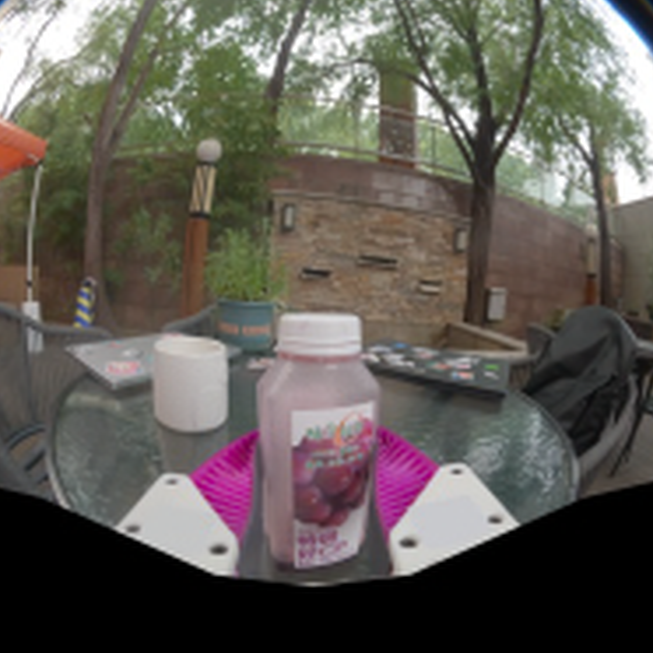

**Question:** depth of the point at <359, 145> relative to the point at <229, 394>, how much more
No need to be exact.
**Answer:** Roughly 2.9 metres.

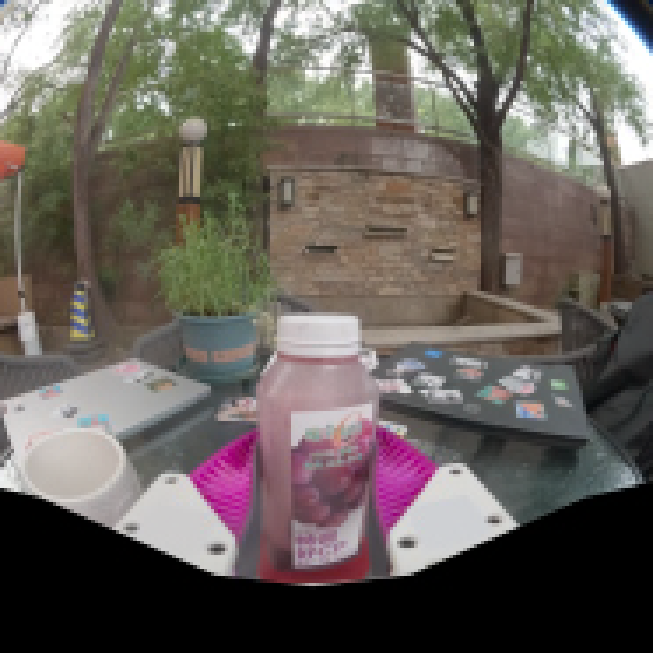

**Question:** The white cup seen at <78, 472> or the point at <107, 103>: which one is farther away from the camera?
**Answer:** The point at <107, 103>.

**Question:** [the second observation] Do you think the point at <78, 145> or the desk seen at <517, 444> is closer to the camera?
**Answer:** The desk seen at <517, 444>.

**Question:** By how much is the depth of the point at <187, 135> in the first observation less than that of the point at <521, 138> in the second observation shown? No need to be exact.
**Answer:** 0.5 metres.

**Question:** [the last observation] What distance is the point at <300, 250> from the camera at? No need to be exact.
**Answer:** Roughly 3.2 metres.

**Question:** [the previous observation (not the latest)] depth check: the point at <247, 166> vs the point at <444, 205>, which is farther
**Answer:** The point at <444, 205>.

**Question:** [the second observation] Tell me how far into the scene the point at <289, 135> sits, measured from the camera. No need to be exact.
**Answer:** Roughly 2.9 metres.

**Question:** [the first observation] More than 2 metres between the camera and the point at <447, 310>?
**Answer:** Yes.

